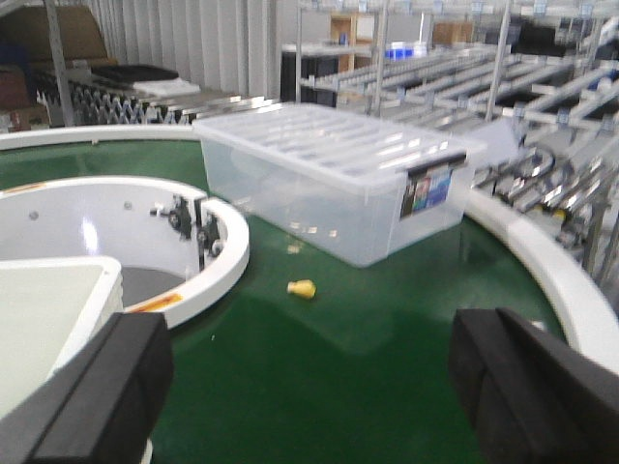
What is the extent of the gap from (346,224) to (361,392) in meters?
0.32

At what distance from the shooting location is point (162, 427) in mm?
528

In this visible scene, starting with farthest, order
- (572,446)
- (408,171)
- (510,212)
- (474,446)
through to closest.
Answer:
(510,212) > (408,171) > (474,446) > (572,446)

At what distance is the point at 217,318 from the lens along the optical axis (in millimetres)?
711

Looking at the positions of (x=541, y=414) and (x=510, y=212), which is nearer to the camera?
(x=541, y=414)

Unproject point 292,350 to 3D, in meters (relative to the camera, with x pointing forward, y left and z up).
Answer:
(0.649, 0.024, -0.180)

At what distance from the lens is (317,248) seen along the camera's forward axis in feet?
3.02

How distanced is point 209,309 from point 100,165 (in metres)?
0.84

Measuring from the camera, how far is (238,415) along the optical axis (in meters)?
0.55

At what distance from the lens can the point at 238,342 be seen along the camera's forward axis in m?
0.66

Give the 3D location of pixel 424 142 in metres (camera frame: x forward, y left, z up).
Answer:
(1.013, -0.240, 0.159)

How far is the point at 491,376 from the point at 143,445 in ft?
0.25

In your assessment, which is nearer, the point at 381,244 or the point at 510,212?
the point at 381,244

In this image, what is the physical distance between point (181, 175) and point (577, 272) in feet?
3.19

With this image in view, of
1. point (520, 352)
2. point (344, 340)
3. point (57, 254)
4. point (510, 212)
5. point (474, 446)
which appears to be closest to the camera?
point (520, 352)

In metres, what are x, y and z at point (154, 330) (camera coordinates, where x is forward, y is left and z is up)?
(0.111, 0.036, -0.026)

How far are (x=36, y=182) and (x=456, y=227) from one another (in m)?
1.05

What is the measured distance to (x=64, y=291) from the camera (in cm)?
42.0

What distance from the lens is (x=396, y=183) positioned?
79.9 centimetres

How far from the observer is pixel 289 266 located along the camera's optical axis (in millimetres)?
857

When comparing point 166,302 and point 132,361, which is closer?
point 132,361

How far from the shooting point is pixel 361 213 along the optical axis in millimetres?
793

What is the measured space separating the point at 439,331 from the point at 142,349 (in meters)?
0.64
